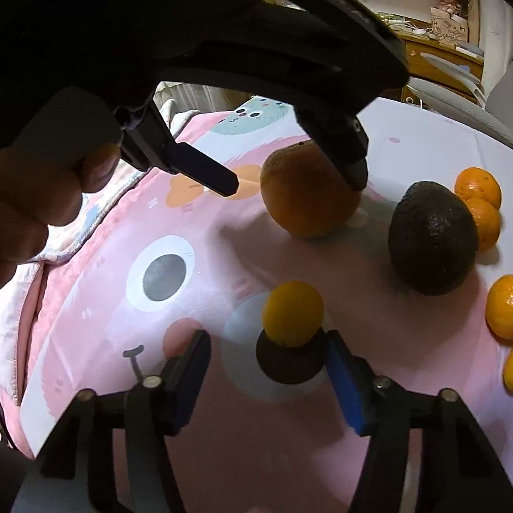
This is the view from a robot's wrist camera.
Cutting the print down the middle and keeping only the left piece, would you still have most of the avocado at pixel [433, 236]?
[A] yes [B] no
B
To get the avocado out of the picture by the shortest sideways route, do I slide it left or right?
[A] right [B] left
A
